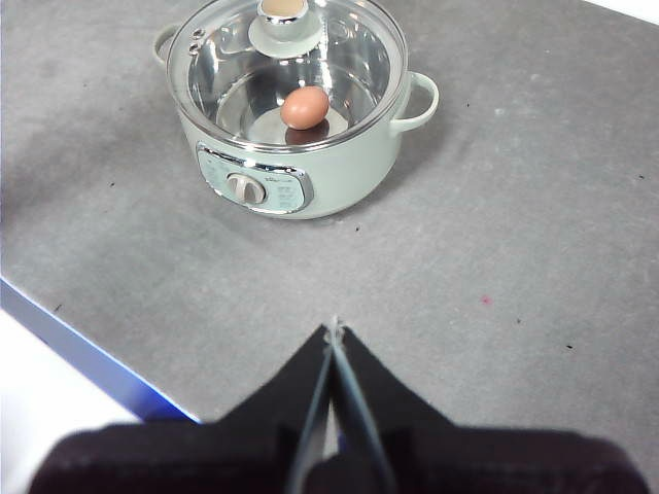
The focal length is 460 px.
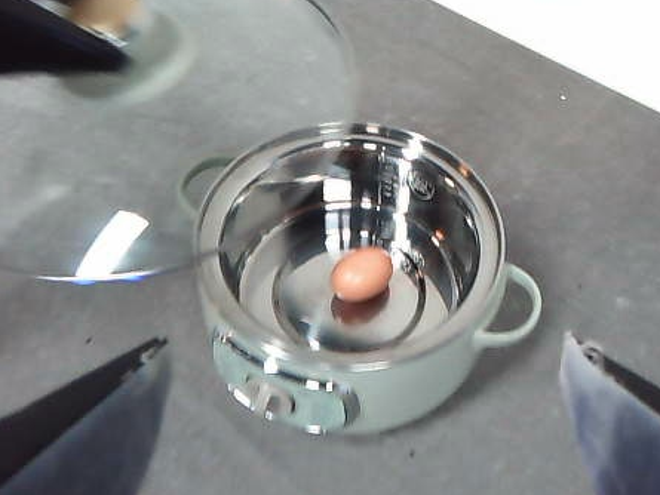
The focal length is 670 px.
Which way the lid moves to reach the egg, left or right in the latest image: right.
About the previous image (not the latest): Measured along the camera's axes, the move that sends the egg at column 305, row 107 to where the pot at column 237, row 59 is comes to 77 mm to the left, 58 mm up and 15 mm forward.
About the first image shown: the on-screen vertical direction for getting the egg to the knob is down
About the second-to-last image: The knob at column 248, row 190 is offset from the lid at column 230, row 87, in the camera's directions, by 39 mm to the right, 130 mm down and 92 mm back.
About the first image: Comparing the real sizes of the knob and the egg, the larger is the egg.
